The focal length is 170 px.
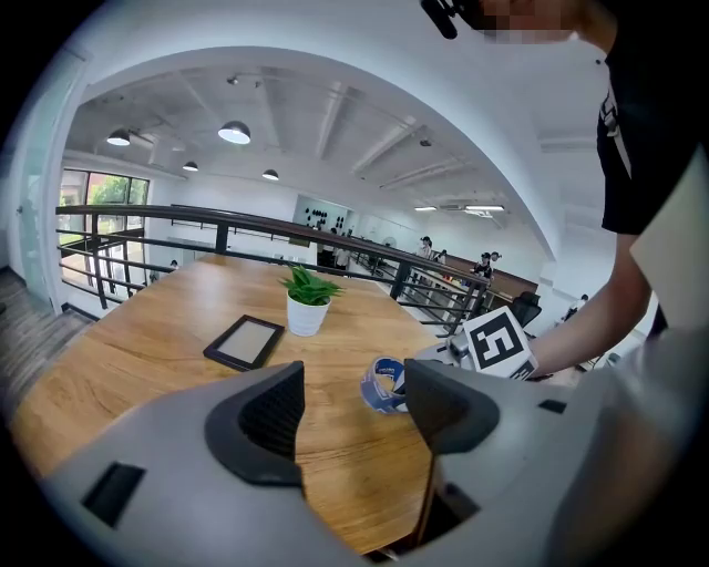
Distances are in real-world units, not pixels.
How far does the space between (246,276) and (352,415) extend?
638 millimetres

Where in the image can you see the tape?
[384,384]

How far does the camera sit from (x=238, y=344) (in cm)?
28.5

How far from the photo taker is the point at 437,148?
9.609 feet

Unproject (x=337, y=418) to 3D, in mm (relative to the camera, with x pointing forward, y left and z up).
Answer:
(221, 28, -216)

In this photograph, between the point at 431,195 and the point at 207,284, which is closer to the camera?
the point at 207,284

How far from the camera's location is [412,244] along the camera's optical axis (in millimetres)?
6110

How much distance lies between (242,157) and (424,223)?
6.797 metres

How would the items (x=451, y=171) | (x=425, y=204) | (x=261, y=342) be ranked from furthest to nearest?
(x=425, y=204), (x=451, y=171), (x=261, y=342)

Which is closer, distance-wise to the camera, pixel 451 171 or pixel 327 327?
pixel 327 327

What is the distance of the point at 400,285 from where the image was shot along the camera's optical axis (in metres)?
1.318

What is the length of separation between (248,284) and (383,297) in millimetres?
623

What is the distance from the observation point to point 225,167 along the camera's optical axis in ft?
13.073

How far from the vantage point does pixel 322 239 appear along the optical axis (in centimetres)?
100.3

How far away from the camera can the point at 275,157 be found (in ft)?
14.280

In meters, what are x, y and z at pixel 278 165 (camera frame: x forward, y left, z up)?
(4.525, 2.489, 3.793)

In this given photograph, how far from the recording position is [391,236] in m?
6.057

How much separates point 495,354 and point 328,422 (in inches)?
9.65
